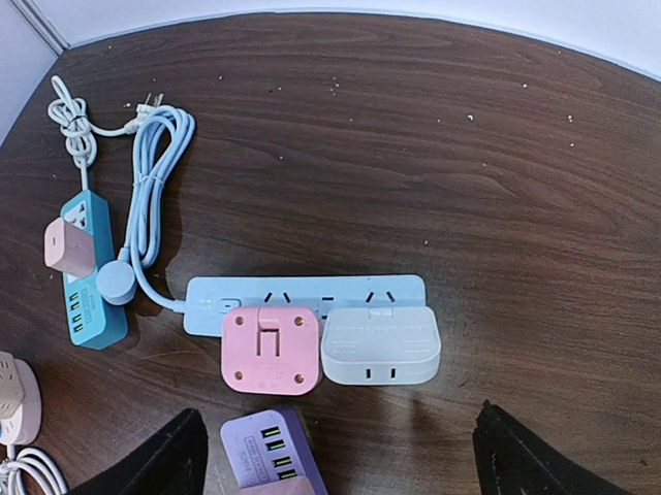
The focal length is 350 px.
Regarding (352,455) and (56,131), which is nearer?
(352,455)

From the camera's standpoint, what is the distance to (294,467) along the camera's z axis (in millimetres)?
193

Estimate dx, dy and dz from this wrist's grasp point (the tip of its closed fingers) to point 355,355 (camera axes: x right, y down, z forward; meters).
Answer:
(0.009, 0.002, 0.082)

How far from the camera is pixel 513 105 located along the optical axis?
0.983 ft

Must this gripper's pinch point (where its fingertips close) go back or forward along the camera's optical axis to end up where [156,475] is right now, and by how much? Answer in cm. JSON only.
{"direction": "back", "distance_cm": 3.1}

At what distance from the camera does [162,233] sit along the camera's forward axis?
11.85 inches

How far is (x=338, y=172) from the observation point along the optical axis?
11.68 inches

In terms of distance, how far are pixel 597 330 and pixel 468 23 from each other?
371mm

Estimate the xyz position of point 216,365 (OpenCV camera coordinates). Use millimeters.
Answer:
(-93, 94, 253)

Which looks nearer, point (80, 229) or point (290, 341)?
point (290, 341)

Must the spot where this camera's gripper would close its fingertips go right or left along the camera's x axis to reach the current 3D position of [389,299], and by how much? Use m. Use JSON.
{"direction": "right", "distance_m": 0.034}

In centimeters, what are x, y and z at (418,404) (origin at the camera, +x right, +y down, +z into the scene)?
(5.8, 11.2, 22.4)

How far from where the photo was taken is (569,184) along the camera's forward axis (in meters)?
0.264

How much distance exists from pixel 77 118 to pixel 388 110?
403 millimetres

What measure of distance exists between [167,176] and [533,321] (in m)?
0.349

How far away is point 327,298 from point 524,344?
0.150 meters

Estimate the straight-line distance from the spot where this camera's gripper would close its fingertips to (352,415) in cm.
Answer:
15.1

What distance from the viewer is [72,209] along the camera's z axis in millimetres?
293

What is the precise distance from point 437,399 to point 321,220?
0.164 m

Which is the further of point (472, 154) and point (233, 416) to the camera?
point (472, 154)

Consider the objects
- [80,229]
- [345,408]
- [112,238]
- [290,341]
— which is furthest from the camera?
[112,238]

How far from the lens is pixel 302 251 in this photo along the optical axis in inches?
10.88

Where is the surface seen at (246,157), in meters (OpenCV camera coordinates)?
(-0.084, -0.083, 0.316)

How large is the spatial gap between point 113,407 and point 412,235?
0.996ft

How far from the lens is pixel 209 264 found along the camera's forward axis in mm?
283

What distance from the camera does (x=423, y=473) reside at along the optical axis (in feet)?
0.675

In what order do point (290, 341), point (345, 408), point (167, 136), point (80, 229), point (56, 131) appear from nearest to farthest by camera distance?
point (290, 341)
point (345, 408)
point (80, 229)
point (167, 136)
point (56, 131)
